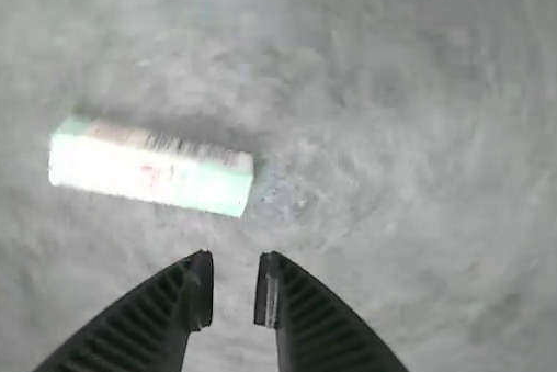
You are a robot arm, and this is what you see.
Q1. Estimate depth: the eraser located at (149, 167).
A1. From the lens, the eraser located at (149, 167) is about 14.5 cm away.

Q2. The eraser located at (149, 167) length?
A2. In real life, the eraser located at (149, 167) is about 5.9 cm long.

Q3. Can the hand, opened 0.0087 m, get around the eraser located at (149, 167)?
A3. no

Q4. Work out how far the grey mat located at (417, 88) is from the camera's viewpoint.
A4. From the viewpoint of this photo, the grey mat located at (417, 88) is 14.8 cm away.

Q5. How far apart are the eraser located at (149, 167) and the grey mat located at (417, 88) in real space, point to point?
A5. The Euclidean distance from the eraser located at (149, 167) to the grey mat located at (417, 88) measures 8.3 cm.

